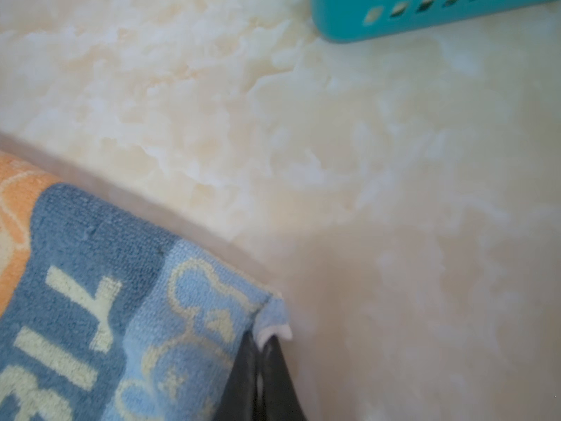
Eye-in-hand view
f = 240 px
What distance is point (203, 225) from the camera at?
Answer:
4 inches
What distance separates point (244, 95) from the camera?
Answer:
5 inches
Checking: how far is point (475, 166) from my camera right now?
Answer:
4 inches
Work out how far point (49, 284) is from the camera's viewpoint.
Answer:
4 inches
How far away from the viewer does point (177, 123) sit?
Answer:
5 inches
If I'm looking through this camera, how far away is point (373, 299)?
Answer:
4 inches
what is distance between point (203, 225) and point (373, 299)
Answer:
3 inches
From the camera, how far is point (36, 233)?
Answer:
4 inches
